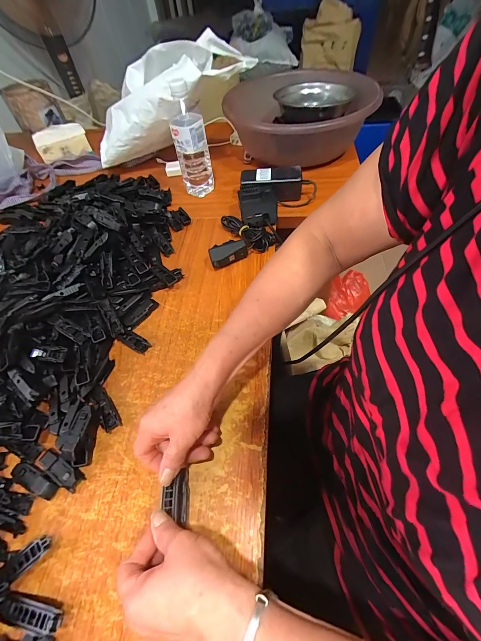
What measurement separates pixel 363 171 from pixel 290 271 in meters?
0.118

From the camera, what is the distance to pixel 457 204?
19.3cm

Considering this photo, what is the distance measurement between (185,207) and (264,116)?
39.6cm

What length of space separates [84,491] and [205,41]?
2.536 ft

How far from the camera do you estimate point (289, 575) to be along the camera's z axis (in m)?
0.344

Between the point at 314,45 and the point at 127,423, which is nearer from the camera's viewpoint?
the point at 127,423

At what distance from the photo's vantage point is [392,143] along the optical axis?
0.232 meters

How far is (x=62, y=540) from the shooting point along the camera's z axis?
0.319 metres

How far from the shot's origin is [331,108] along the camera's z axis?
0.676 m

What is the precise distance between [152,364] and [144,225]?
11.76 inches

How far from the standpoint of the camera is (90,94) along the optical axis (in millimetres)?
1056

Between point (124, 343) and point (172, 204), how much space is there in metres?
0.373

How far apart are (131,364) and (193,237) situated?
0.289 m

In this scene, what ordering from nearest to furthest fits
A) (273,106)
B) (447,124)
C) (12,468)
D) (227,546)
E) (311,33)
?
(447,124) < (227,546) < (12,468) < (273,106) < (311,33)

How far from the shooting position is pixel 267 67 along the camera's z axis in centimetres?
167.8

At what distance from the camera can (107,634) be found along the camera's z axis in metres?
0.273

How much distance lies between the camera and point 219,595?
0.211m

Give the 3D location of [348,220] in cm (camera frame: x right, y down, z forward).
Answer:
(10.8, -9.9, 28.8)

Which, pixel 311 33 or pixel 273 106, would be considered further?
pixel 311 33

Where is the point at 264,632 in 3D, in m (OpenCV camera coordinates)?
(0.016, 0.209, 0.194)

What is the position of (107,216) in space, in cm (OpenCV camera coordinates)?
(-24.9, -19.3, 54.2)

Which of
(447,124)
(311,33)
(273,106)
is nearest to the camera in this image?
(447,124)

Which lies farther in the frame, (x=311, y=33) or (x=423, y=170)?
(x=311, y=33)
